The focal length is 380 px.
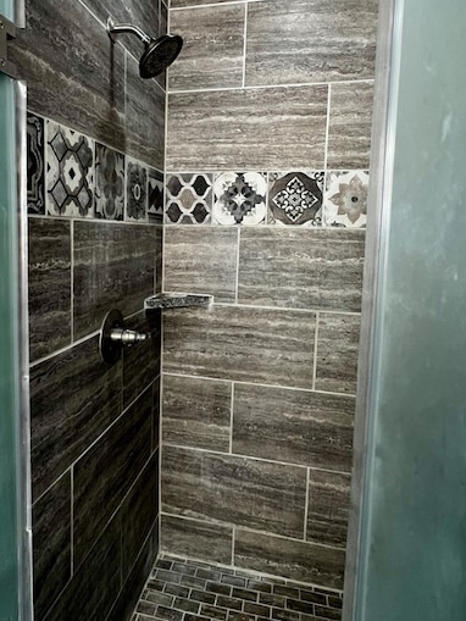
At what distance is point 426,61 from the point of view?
1.38 feet

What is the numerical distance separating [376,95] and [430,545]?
1.84 feet

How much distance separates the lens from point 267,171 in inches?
48.3

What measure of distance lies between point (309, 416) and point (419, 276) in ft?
3.17

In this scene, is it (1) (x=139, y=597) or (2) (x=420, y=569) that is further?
(1) (x=139, y=597)

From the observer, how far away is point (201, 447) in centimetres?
143

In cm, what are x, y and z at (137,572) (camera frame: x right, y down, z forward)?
(-32, 83, 128)

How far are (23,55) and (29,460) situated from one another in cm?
66

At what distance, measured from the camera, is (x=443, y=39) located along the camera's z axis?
0.42 m

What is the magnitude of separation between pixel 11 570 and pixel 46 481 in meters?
0.17

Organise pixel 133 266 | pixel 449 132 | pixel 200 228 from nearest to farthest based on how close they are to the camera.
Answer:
pixel 449 132 → pixel 133 266 → pixel 200 228

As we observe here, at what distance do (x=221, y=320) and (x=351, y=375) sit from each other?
1.50 feet

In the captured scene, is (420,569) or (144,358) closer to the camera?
(420,569)

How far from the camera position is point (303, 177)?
122 cm

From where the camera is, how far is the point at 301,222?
1.25m

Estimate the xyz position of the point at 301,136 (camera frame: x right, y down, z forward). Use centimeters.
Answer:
(21, -57, 119)

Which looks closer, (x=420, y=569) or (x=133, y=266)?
(x=420, y=569)

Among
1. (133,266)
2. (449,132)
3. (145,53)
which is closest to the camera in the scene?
(449,132)

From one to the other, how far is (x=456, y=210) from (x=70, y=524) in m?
0.92

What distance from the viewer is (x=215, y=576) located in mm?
1447

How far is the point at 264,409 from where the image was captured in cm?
137

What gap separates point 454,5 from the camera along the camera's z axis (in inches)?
16.2

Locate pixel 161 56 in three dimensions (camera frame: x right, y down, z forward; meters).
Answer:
(-0.19, -0.68, 0.92)
